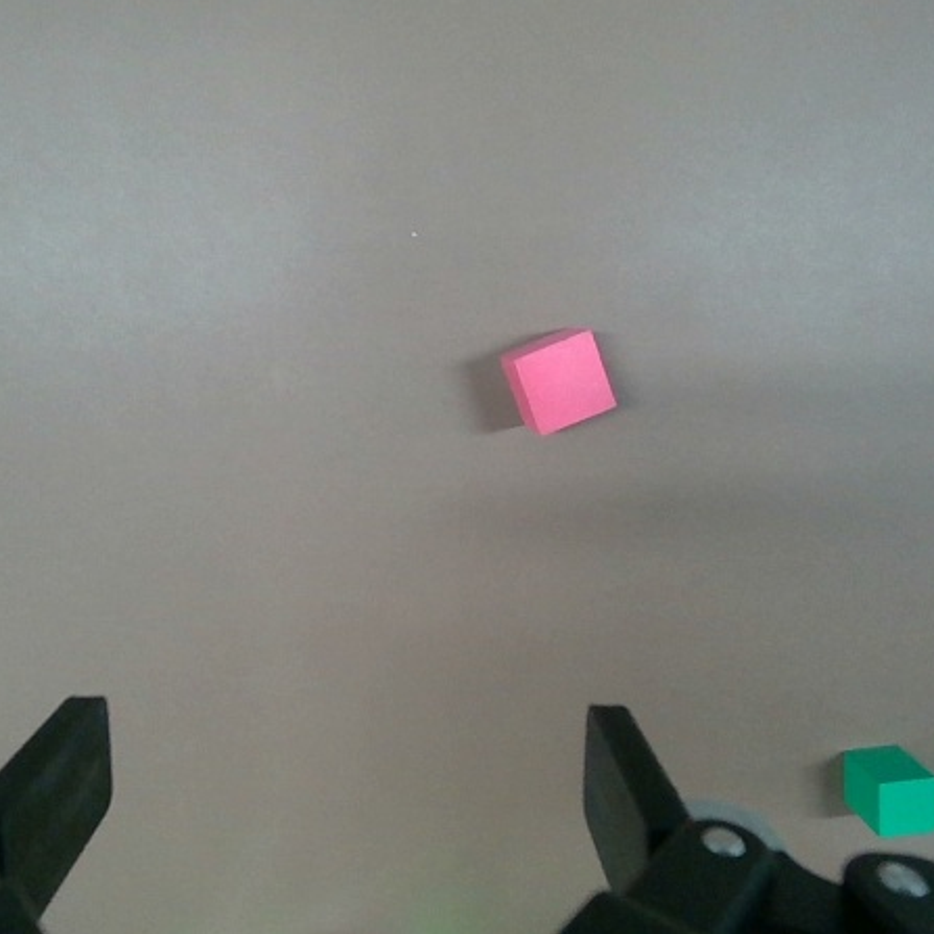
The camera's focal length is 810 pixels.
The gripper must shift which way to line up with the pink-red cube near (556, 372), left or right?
right
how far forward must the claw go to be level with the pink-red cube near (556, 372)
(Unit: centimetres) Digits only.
42.2
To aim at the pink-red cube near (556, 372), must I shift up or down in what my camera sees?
up
